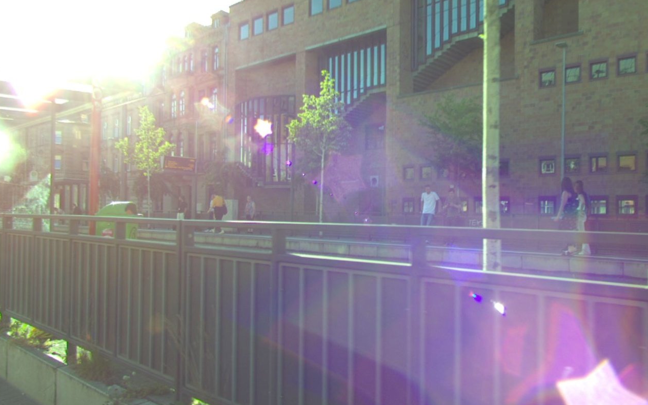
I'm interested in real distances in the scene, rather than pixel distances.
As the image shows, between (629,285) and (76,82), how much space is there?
9542 millimetres

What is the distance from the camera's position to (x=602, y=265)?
33.1 feet

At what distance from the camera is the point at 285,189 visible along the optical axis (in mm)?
38420

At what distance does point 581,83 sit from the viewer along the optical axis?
24.5 metres

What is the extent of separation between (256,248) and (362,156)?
73.3 ft

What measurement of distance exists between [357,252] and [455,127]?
12.9 meters

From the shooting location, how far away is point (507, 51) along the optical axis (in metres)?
2.74

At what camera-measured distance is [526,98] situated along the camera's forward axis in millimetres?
26322

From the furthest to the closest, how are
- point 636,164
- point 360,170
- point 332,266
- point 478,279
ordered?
1. point 360,170
2. point 636,164
3. point 332,266
4. point 478,279

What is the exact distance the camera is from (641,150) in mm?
22696

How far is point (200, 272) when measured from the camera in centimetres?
790

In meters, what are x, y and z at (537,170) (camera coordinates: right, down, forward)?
(10.94, -1.58, 25.90)

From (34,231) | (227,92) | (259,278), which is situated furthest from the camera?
(227,92)

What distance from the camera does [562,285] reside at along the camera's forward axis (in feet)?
27.8

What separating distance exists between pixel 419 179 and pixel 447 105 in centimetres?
561

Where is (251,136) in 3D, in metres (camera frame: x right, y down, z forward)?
(-5.52, -4.98, 39.44)

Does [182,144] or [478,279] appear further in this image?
[182,144]

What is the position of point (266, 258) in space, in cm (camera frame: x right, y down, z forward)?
(-157, 148, 1399)

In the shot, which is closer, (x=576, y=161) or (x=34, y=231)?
(x=34, y=231)

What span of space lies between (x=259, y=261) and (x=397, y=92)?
69.0 feet

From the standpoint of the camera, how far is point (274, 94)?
4169 cm

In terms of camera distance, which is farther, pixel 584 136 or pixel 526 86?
pixel 526 86

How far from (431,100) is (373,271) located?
2175cm
